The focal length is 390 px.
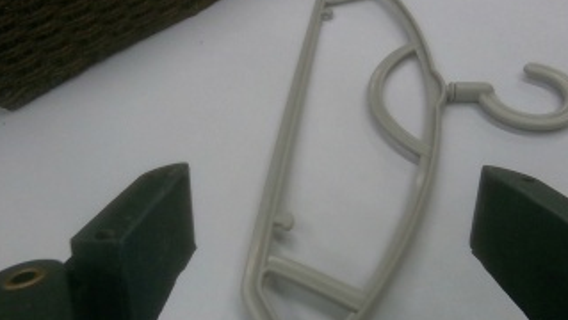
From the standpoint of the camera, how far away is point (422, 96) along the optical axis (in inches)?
10.50

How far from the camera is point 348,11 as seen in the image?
1.166ft

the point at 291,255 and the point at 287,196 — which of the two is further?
the point at 287,196

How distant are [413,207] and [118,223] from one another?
171mm

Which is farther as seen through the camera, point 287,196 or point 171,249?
point 287,196

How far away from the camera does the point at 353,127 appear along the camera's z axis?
0.257 metres

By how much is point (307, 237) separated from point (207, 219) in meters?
0.059

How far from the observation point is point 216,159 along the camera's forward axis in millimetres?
256

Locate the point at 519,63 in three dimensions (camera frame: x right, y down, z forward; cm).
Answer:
(17.2, -7.1, 27.5)

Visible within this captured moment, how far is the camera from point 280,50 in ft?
1.076

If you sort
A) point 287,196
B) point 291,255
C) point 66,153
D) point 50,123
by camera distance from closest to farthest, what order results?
point 291,255
point 287,196
point 66,153
point 50,123

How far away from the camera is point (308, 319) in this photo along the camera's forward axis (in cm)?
17.9

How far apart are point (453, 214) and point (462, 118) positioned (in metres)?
0.076

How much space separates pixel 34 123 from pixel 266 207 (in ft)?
0.690

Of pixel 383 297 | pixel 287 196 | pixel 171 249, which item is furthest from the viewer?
pixel 287 196

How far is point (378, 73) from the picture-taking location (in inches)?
11.08

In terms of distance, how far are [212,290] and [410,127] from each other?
0.513ft

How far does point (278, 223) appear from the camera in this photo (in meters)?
0.214

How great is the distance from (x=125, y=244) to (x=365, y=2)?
0.353 m

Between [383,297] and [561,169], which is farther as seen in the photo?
[561,169]

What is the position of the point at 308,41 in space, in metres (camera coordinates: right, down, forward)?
(0.021, -0.100, 0.324)

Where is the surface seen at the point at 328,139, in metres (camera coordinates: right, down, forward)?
(0.029, -0.013, 0.253)

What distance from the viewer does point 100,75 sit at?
0.340 metres
